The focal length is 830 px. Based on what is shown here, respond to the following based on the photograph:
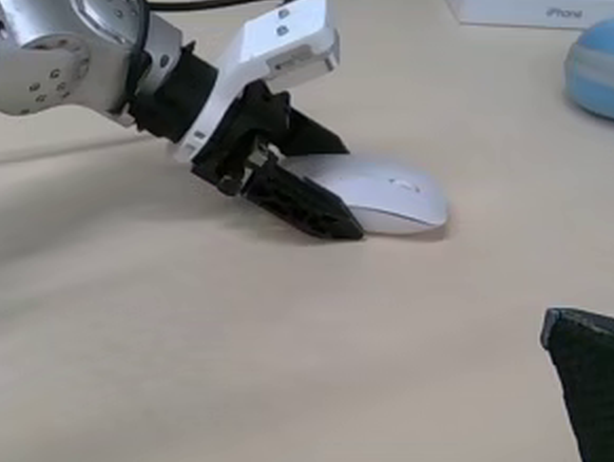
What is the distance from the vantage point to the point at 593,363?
0.10 meters

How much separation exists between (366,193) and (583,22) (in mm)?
357

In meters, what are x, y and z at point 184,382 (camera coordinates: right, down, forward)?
(-0.052, 0.064, 0.340)

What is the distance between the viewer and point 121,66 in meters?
0.42

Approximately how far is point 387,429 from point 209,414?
7.1cm

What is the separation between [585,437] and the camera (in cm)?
10.0

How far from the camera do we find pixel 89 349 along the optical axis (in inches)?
13.55

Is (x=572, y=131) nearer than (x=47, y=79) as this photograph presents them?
No

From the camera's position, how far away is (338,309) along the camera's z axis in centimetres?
39.3

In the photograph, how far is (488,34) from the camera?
68.7 centimetres

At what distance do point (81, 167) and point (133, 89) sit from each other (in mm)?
57

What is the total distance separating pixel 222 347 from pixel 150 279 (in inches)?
2.12

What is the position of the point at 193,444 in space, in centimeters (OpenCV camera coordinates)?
(-4.5, 8.3, 31.4)

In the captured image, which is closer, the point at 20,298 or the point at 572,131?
the point at 20,298

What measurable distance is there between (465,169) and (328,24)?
0.476 ft

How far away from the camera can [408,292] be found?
1.349 feet

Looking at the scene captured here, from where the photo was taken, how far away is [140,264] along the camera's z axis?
0.39 m

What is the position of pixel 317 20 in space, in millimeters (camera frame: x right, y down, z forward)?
(4, -102, 412)

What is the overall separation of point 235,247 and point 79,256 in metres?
0.08

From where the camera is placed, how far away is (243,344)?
0.36m
